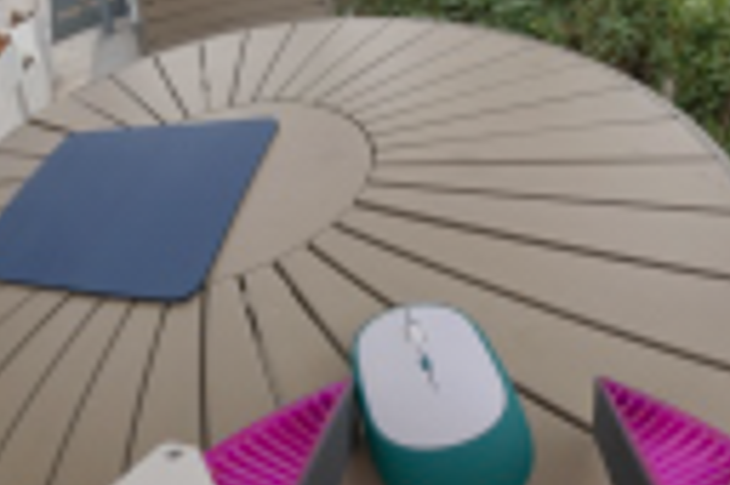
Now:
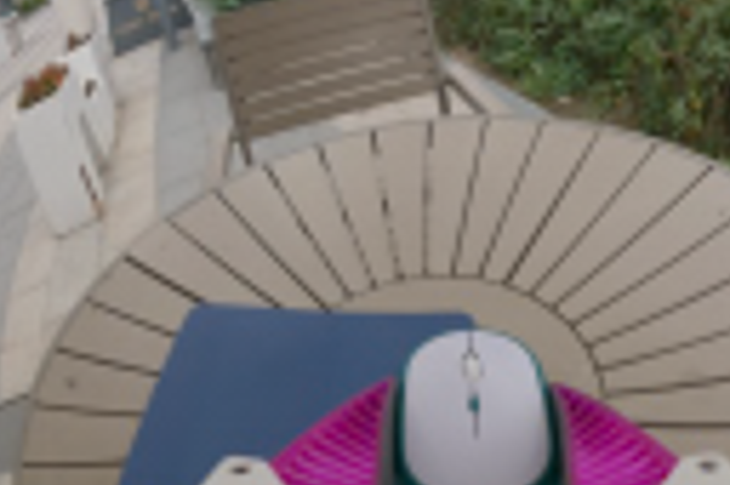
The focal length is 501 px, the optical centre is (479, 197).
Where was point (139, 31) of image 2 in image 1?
[78, 18]
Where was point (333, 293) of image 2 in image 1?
[176, 119]
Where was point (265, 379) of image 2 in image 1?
[103, 169]
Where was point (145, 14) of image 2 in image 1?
[85, 2]
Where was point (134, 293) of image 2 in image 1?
[28, 141]
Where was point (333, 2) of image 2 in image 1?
out of view
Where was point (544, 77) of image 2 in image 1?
hidden
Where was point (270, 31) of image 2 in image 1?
out of view
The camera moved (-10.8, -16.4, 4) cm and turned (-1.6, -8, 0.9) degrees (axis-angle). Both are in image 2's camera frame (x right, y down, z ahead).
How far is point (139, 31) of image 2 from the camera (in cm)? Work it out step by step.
Same point in image 1: (78, 18)
Lens distortion: too large to triangulate
Depth ≈ 392.8 cm
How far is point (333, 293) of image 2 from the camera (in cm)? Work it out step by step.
Same point in image 1: (176, 119)
Lens distortion: too large to triangulate
Depth ≈ 40.2 cm
